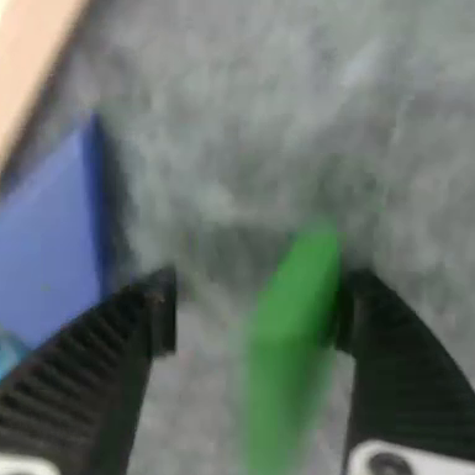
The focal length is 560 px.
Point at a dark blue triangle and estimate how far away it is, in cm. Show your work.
Pixel: (30, 269)
Opposite edges: (11, 193), (104, 287)
Apparent size = √((104 - 11)² + (287 - 193)²) = 132 px
True size ≈ 2.6 cm
Depth = focal length · true size / apparent size = 560 · 2.6 / 132 = 11.0 cm
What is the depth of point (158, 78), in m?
0.098
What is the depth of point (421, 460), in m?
0.072
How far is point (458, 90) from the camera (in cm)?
9.6
